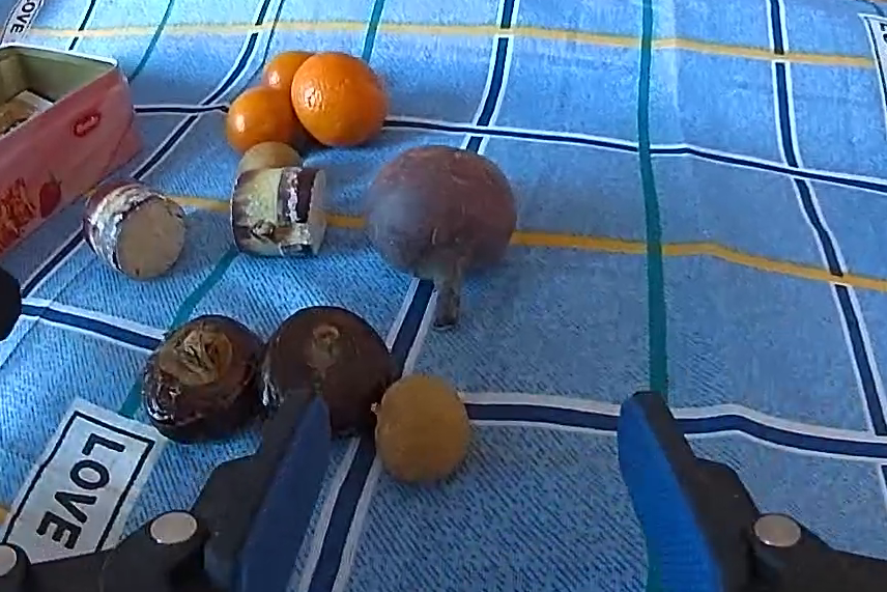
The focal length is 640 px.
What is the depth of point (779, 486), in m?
0.15
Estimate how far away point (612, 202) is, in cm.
25.3
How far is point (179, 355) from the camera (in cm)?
16.2
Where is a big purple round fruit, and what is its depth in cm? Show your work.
Location: (440, 206)
Edge pixels: (395, 156), (486, 269)
Size in the image = √((486 − 395)² + (269 − 156)²) = 145 px
Actual size ≈ 4.7 cm
Depth = focal length × actual size ÷ size in the image = 640 × 4.7 ÷ 145 = 20.7 cm
